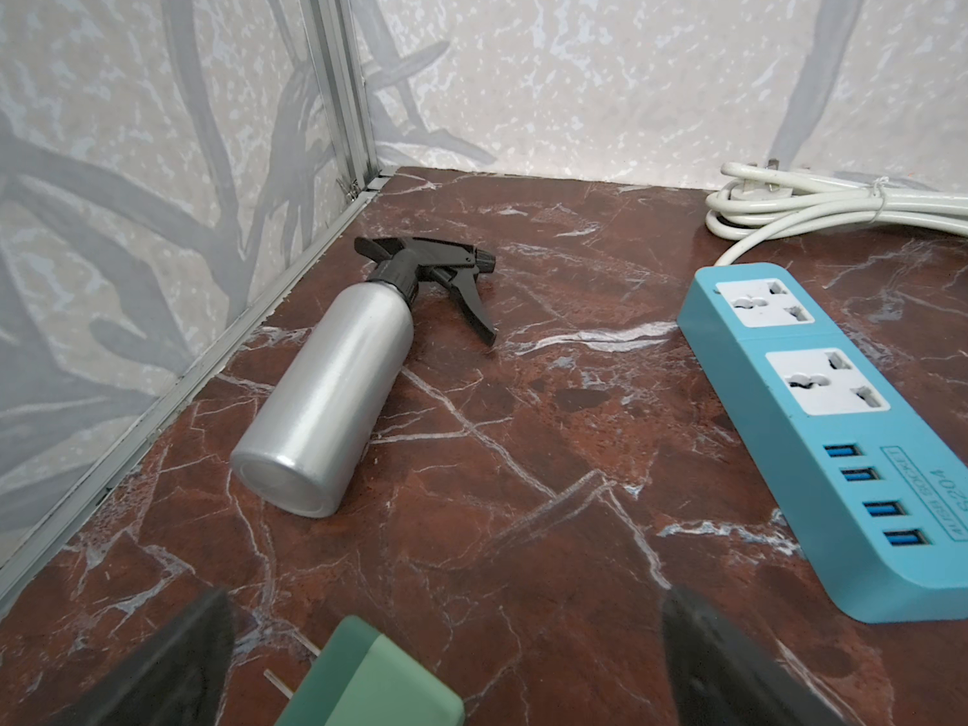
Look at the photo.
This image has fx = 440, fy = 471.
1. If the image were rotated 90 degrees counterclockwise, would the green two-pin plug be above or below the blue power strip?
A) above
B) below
B
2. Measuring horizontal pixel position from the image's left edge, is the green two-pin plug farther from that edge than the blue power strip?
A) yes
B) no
B
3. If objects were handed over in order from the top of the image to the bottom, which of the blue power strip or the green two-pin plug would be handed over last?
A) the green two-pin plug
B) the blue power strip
A
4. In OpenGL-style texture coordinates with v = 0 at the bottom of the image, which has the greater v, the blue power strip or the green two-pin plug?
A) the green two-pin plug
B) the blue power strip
B
